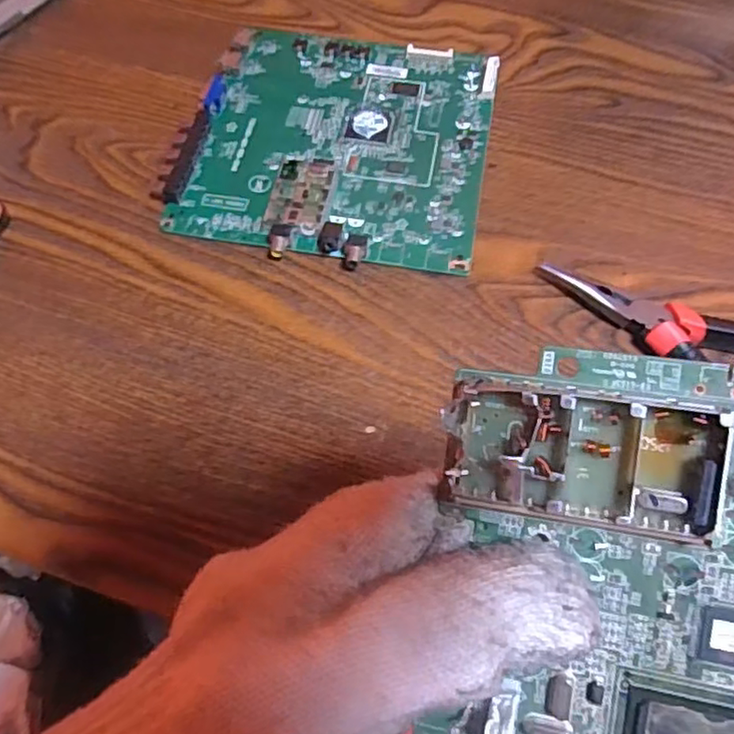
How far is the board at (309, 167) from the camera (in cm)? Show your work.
Edge pixels: (181, 142), (482, 180)
True span ≈ 19.4 cm
Span in pixels = √((482 − 181)² + (180 − 142)²) = 303 px
Focal length ≈ 630 px
Depth = focal length × true span / span in pixels = 630 × 19.4 / 303 = 40.3 cm
